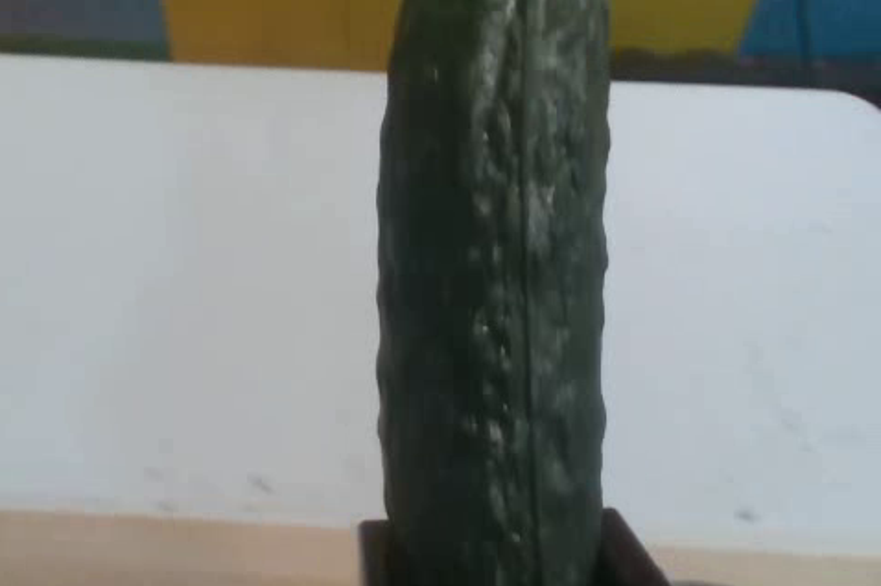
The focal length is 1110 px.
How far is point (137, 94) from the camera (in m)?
0.595
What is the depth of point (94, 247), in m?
0.540
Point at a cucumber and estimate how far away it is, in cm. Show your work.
Pixel: (494, 131)
Edges: (381, 351), (600, 353)
Apparent size = sqrt((600 - 381)**2 + (353 - 351)**2) = 219 px
Physical size ~ 3.0 cm
Distance from the camera = focal length * physical size / apparent size = 1110 * 3.0 / 219 = 15.2 cm
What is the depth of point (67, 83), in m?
0.600
